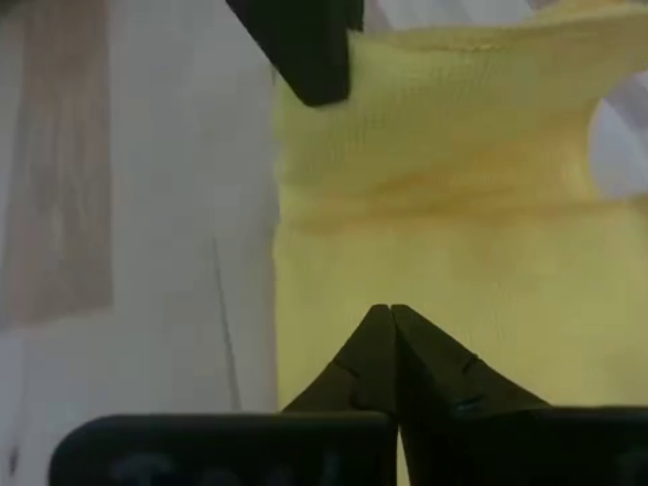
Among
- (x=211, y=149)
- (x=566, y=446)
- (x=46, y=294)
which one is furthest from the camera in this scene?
(x=211, y=149)

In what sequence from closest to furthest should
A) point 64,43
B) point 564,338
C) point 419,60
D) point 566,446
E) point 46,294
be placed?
point 566,446
point 419,60
point 564,338
point 46,294
point 64,43

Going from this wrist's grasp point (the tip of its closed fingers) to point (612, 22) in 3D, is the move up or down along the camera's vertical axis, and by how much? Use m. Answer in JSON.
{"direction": "up", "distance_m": 0.076}

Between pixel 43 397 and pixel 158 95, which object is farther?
pixel 158 95

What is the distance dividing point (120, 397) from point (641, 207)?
23.3 centimetres

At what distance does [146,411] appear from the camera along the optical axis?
0.531 ft

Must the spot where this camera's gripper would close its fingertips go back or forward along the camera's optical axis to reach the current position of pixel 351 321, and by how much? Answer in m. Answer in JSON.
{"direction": "forward", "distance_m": 0.065}

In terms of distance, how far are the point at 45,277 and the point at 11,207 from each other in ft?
0.147

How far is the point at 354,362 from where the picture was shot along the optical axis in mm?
73

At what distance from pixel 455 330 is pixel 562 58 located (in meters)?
0.100

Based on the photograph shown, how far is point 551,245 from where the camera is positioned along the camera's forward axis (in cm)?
18.2

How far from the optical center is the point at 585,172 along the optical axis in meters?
0.199

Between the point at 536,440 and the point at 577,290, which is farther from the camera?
the point at 577,290

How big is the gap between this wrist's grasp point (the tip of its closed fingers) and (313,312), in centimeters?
7.1

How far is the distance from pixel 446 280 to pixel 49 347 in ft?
0.521

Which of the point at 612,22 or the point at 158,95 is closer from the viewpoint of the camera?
the point at 612,22

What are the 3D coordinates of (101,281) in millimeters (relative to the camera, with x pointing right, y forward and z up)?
(-93, 188, -16)

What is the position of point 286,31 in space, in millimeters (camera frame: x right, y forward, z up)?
(-8, 100, 48)

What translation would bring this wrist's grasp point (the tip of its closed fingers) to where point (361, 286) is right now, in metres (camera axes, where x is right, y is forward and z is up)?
(-0.001, 0.071, 0.001)

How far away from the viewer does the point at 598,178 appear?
21.0 centimetres

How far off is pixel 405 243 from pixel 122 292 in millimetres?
120

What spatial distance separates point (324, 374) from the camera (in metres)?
0.069

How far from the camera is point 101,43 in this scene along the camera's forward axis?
26.7 cm

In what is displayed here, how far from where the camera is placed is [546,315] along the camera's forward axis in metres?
0.169

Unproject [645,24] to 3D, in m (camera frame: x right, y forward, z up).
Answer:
(0.085, 0.111, 0.058)

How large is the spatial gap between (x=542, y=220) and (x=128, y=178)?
0.193m

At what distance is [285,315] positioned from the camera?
17.7 cm
